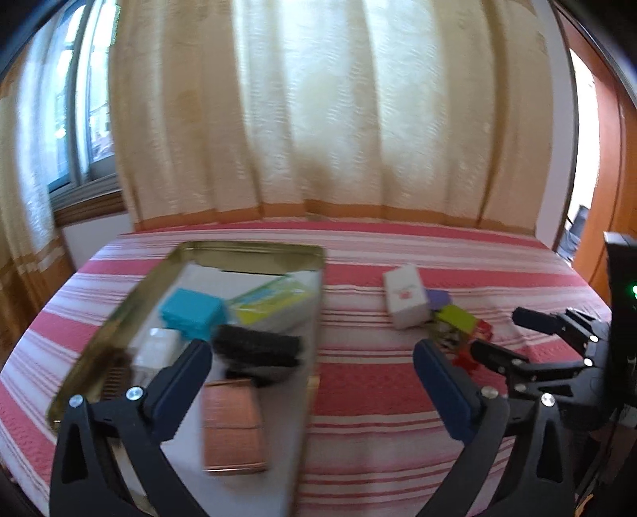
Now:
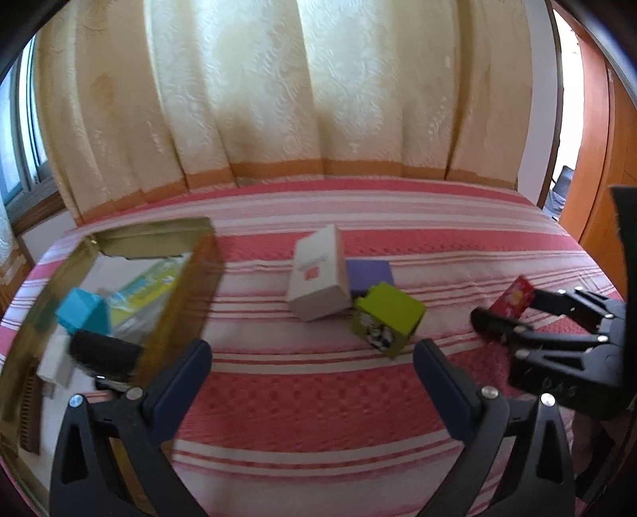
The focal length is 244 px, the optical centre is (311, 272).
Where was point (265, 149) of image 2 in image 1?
[337, 191]
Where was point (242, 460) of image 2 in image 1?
[370, 424]
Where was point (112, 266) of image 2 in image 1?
[205, 275]
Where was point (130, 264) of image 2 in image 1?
[228, 275]
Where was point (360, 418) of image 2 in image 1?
hidden
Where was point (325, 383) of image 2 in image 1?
hidden
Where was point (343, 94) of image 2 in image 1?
[404, 151]
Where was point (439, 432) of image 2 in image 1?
hidden
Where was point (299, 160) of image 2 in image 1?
[364, 205]
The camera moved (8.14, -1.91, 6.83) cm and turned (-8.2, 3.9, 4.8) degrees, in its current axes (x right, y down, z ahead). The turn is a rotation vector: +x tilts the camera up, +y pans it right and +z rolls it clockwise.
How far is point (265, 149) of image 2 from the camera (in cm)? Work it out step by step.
Same point in image 1: (337, 191)
Lens distortion: too large to triangulate
Depth: about 36.2 cm
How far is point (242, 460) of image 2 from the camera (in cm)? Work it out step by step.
Same point in image 1: (370, 424)
Lens distortion: too large to triangulate
Depth: about 10.4 cm
